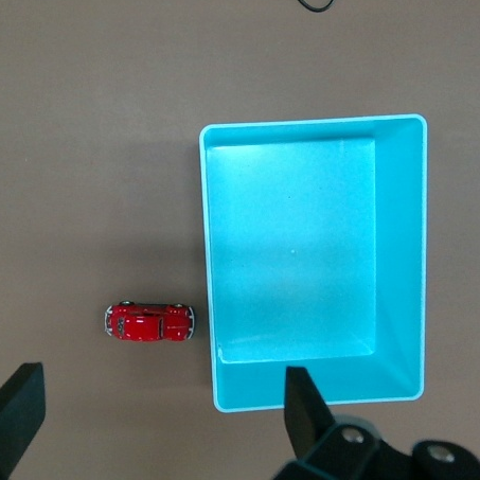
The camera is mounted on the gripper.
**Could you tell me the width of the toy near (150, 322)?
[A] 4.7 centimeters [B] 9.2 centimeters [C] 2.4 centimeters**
[A] 4.7 centimeters

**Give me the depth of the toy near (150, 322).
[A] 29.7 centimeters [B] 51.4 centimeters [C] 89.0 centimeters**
[B] 51.4 centimeters

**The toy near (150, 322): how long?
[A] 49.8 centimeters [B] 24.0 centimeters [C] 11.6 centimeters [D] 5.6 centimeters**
[C] 11.6 centimeters

